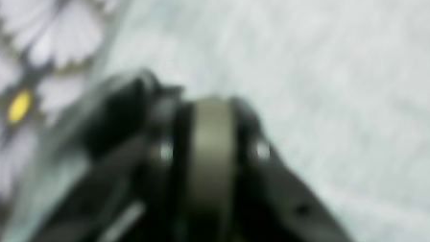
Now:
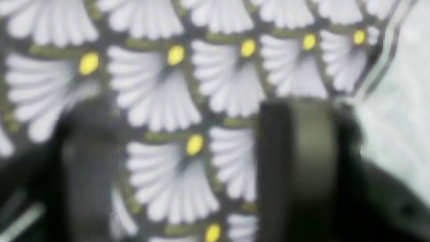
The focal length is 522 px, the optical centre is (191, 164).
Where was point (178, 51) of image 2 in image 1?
[19, 102]
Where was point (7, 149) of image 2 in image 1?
out of view
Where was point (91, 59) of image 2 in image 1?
out of view
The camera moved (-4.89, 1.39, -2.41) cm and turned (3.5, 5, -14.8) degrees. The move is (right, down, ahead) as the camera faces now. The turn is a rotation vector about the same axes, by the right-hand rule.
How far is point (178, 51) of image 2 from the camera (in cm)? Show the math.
In image 1: (19, 102)
Lens distortion: small
Without the rotation = (19, 102) rotated by (-3.5, -5, 14.8) degrees = (-13, 84)
Disparity in x = -13 - 178 = -191 px
Pixels from centre = -13 - 191 = -204 px
Depth = (focal length · move right - pixels from centre · move ahead) / disparity = (522 · (-4.89) - (-204) · (-2.41)) / (-191) = (-2552.58 - 491.64) / (-191) = -3044.22 / (-191) = 15.9 cm
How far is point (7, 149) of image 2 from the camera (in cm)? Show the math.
In image 1: out of view, so can't triangulate
Depth by eye ≈ 13.0 cm
